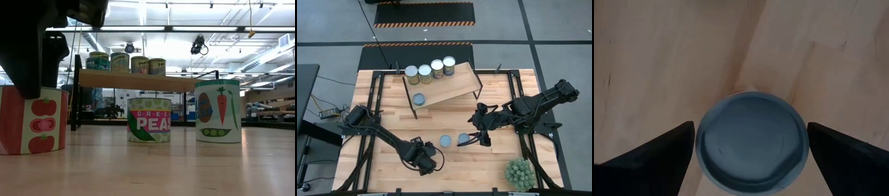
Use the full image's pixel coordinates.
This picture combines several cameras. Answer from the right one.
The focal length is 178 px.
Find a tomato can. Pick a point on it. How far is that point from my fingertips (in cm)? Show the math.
Where the fingertips would meet: at (754, 131), depth ≈ 11.0 cm
Tomato can: at (750, 143), depth ≈ 10.8 cm
Forward = object depth − fingertip depth = 10.8 − 11.0 = -0.2 cm
Right of the fingertips ≈ -0.2 cm
Down from the fingertips ≈ 0.8 cm
Total distance = √(forward² + right² + down²) = √((-0.2)² + (-0.2)² + 0.8²) = 0.8 cm
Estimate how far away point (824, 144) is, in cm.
8.9
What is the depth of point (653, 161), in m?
0.06
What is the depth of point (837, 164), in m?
0.08
